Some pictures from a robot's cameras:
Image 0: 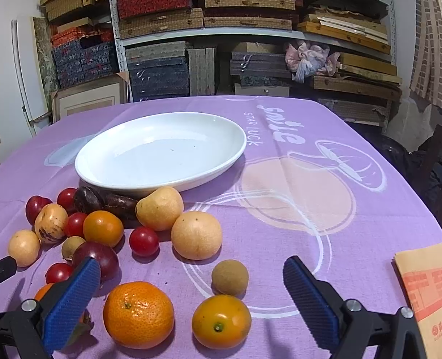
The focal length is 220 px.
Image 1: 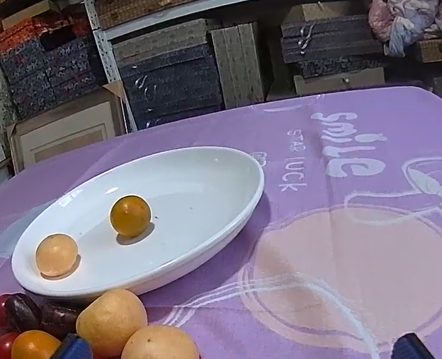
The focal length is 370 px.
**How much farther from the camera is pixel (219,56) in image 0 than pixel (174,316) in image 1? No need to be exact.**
43 inches

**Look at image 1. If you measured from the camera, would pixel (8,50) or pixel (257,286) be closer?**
pixel (257,286)

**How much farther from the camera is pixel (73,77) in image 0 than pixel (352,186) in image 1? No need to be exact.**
37 inches

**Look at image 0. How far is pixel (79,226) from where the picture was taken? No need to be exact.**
roughly 7 inches

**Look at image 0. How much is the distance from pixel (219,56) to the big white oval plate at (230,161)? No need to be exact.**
roughly 53 inches

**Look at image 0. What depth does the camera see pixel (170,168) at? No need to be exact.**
roughly 12 inches

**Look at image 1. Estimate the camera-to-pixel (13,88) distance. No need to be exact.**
roughly 63 inches

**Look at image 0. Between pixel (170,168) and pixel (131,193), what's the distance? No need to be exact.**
roughly 3 inches

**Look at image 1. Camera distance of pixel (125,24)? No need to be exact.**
roughly 53 inches

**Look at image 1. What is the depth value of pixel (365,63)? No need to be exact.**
roughly 49 inches

